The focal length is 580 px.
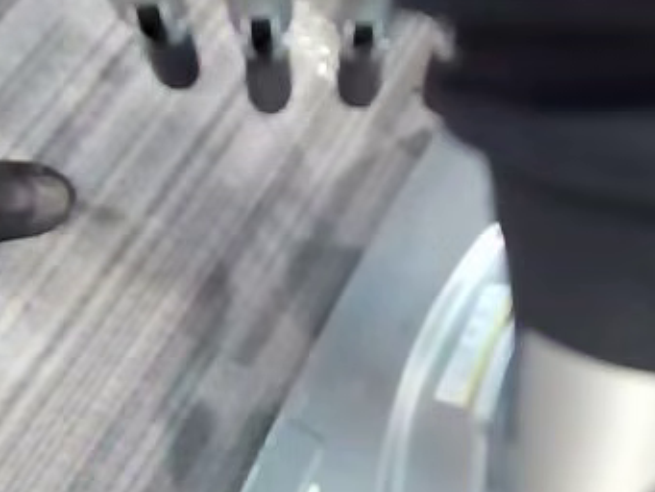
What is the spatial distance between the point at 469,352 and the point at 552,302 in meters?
0.354

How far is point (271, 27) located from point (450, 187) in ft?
1.366

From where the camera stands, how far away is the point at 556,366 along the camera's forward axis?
0.065 metres

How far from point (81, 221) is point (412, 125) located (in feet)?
1.244

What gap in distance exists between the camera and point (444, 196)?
0.549 metres

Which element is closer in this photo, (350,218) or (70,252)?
(70,252)

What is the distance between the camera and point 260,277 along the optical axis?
590 mm

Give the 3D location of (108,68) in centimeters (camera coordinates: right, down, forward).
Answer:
(-20.4, -16.7, 53.3)

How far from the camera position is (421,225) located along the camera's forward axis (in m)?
0.552

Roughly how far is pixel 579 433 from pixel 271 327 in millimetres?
537

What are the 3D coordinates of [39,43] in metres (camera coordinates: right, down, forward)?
(-0.256, -0.181, 0.509)

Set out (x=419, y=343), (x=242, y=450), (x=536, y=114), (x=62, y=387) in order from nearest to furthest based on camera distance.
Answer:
(x=536, y=114)
(x=419, y=343)
(x=62, y=387)
(x=242, y=450)

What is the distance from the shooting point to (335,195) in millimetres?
633

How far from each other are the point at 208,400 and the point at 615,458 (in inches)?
20.91

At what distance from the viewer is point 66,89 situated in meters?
0.517

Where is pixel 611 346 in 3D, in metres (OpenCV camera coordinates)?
(0.029, 0.010, 0.059)

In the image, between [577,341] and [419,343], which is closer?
[577,341]

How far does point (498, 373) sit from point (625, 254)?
0.338 meters

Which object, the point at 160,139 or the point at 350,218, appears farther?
the point at 350,218

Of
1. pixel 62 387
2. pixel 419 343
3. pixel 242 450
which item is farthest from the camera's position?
pixel 242 450

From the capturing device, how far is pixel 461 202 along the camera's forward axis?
515 mm

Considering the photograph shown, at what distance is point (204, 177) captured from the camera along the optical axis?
0.569 m

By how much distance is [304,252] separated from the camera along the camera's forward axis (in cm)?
61.4
